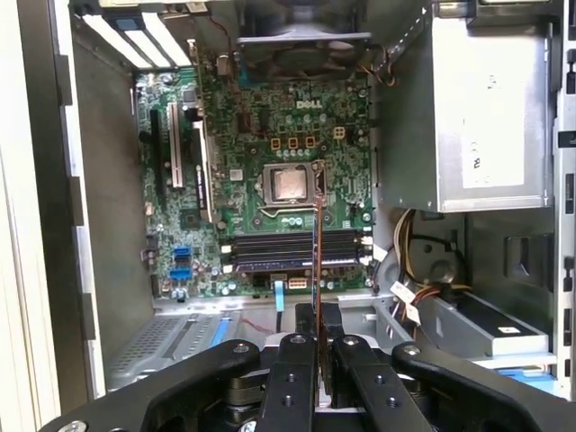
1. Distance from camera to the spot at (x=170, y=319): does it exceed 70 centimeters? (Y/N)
N.
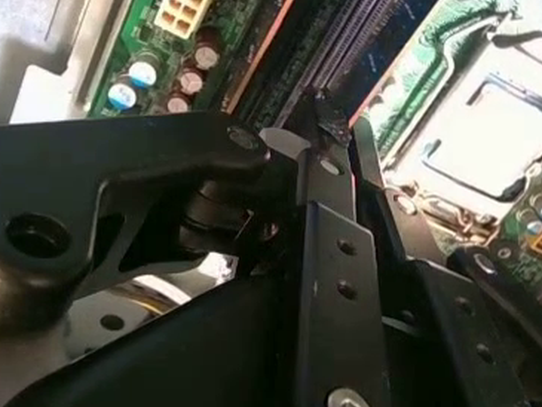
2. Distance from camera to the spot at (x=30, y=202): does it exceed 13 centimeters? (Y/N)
N.
